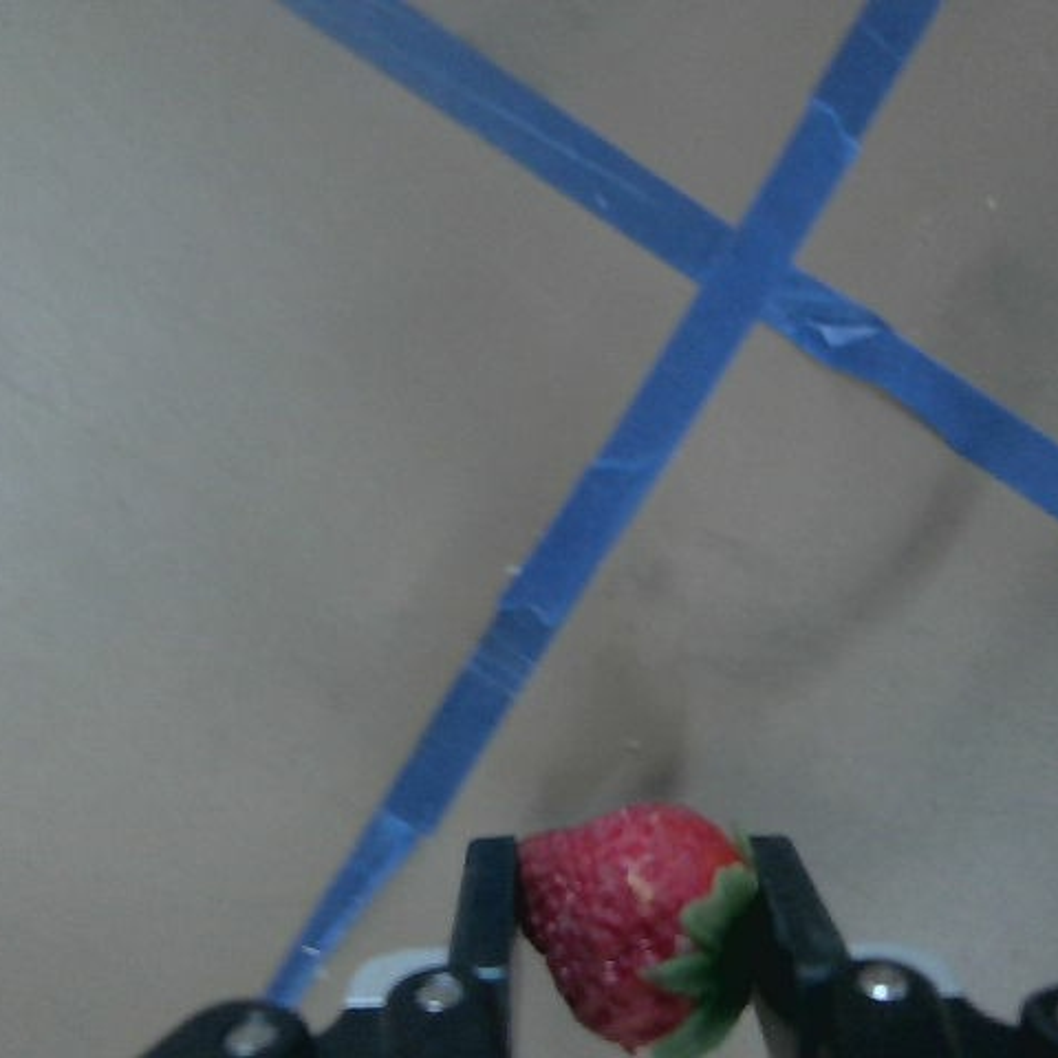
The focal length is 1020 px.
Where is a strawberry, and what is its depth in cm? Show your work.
Position in the image: (640, 893)
Endpoints: (525, 931), (743, 931)
Size in the image = 743 - 525 = 218 px
Actual size: about 2.8 cm
Depth = focal length * actual size / size in the image = 1020 * 2.8 / 218 = 13.1 cm
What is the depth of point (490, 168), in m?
0.15
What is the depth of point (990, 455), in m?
0.16
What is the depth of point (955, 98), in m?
0.15
